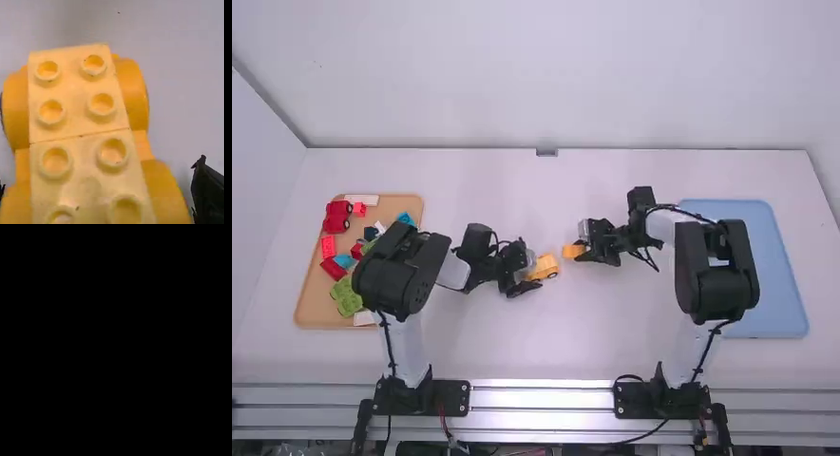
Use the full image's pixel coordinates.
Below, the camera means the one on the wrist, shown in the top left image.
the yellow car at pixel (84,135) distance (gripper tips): 3 cm
